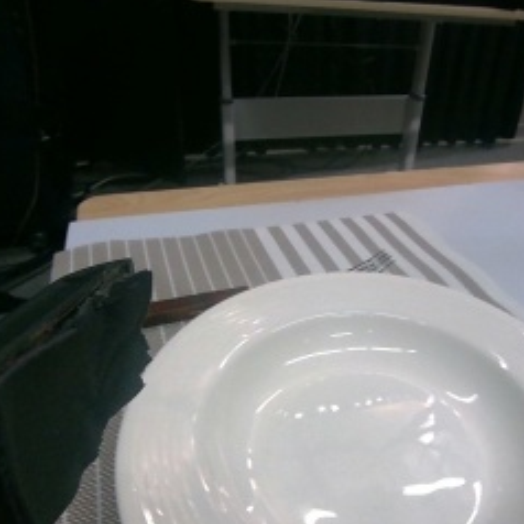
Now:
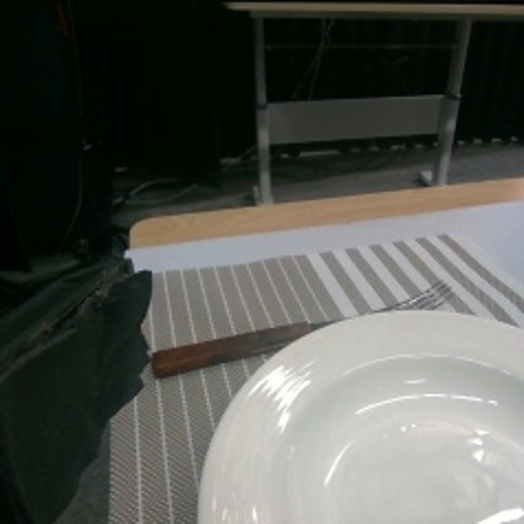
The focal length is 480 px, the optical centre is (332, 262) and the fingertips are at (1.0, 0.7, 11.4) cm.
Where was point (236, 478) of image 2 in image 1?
[159, 422]
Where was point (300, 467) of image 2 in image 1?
[227, 413]
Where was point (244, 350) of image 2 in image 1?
[183, 312]
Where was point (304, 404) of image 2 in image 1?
[232, 355]
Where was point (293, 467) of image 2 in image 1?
[220, 413]
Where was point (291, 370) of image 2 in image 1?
[222, 324]
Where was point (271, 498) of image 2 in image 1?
[196, 439]
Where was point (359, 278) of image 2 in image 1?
[304, 249]
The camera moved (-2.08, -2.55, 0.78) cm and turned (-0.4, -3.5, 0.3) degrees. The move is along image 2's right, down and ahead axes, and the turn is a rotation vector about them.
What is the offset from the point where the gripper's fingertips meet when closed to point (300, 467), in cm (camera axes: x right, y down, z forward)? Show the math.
Match in image 1: (227, 413)
Lens distortion: small
With the camera's turn undone = (227, 413) rotated by (0.4, 3.5, -0.3) degrees = (258, 408)
Shift in y = 408 − 467 = -59 px
Pixels from centre = 408 − 262 = 146 px
Depth = (focal length × move down − pixels from centre × move ahead) / shift = (480 × (-2.55) − 146 × 0.78) / (-59) = (-1224 − 113.88) / (-59) = -1337.88 / (-59) = 22.7 cm
Right of the camera = (x − centre x) × depth / focal length = (300 − 332) × 22.7 / 480 = -1.5 cm
Down from the camera = (y − centre y) × depth / focal length = (467 − 262) × 22.7 / 480 = 9.7 cm
Offset = (right, down, depth) − fingertips = (-1.5, 9.7, 22.7) − (1.0, 0.7, 11.4) = (-2.5, 9.0, 11.3) cm
Between the fingers? no
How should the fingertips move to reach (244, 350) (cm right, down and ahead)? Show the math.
Match in image 1: (183, 312)
Lens distortion: small
With the camera's turn undone = (183, 312) rotated by (0.4, 3.5, -0.3) degrees = (215, 308)
Shift in y = 308 − 350 = -42 px
Pixels from centre = 308 − 262 = 46 px
Depth = (focal length × move down − pixels from centre × move ahead) / shift = (480 × (-2.55) − 46 × 0.78) / (-42) = (-1224 − 35.88) / (-42) = -1259.88 / (-42) = 30.0 cm
Right of the camera = (x − centre x) × depth / focal length = (244 − 332) × 30.0 / 480 = -5.5 cm
Down from the camera = (y − centre y) × depth / focal length = (350 − 262) × 30.0 / 480 = 5.5 cm
Offset = (right, down, depth) − fingertips = (-5.5, 5.5, 30.0) − (1.0, 0.7, 11.4) = (-6.5, 4.8, 18.6) cm
Between the fingers? no
